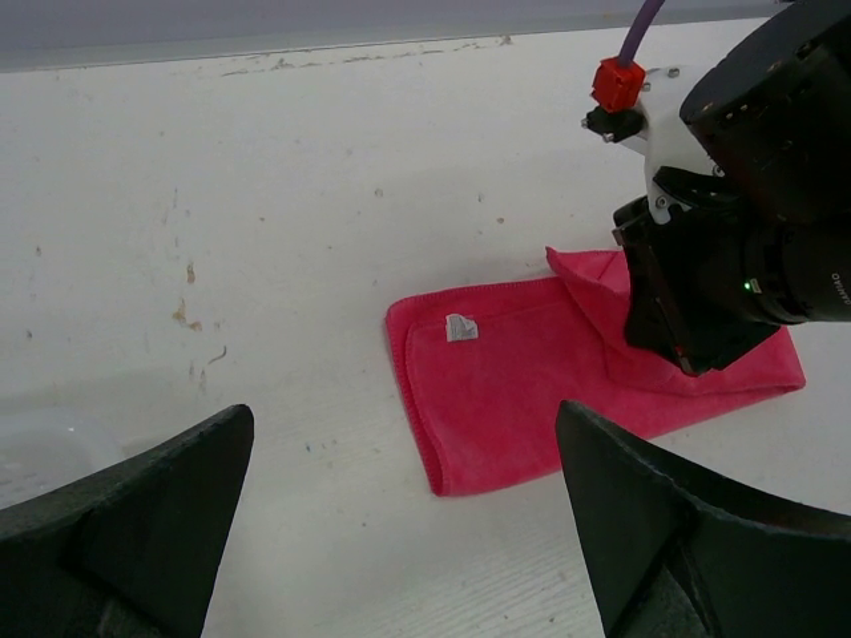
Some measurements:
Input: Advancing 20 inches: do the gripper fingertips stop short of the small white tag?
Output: No.
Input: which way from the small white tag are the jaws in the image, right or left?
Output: Left.
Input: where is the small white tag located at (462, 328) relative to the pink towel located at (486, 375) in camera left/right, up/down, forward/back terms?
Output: 0.7 inches left / 1.4 inches up / 0.5 inches forward.
